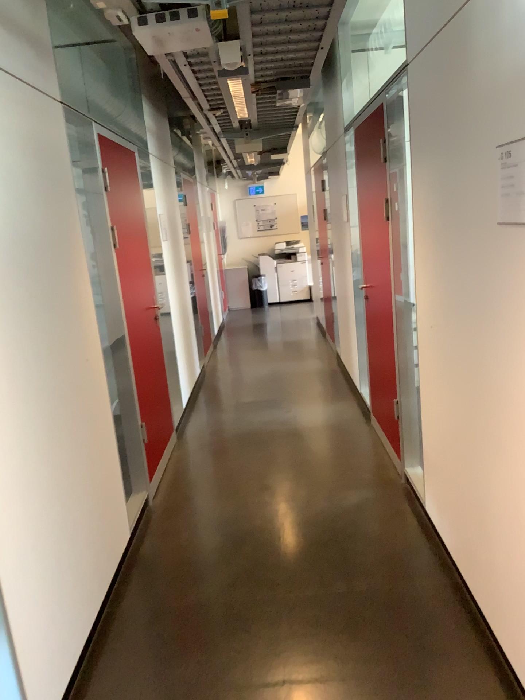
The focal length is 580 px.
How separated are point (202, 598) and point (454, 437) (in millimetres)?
1268

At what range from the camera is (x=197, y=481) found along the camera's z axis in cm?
371

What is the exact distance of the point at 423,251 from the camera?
2482 mm

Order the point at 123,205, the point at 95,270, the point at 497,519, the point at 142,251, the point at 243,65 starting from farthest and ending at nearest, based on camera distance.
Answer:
1. the point at 142,251
2. the point at 123,205
3. the point at 95,270
4. the point at 243,65
5. the point at 497,519

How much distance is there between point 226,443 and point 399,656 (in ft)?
7.76

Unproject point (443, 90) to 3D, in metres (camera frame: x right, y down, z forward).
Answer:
(0.64, -0.88, 2.05)

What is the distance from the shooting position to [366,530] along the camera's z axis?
2.92 metres

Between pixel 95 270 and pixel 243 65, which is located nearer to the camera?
pixel 243 65

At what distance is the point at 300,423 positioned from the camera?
179 inches

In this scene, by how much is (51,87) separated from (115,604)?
2218 mm

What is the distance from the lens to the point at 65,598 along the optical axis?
2051 mm

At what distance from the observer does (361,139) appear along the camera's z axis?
382 centimetres

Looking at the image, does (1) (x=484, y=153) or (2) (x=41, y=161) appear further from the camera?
(2) (x=41, y=161)

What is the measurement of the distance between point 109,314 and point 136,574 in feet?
4.20

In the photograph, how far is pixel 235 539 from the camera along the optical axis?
2.99 m

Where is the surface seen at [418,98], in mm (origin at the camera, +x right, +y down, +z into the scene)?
(647, -1004, 2406)

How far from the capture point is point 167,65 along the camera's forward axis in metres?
2.80

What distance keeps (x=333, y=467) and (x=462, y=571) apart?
1.49 m

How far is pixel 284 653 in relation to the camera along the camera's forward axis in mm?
2156

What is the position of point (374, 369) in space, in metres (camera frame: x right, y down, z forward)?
(0.72, 0.17, 3.69)

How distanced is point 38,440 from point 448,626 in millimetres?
1655

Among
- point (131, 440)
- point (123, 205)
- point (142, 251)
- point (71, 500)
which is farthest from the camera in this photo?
point (142, 251)

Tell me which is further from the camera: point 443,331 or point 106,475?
point 106,475
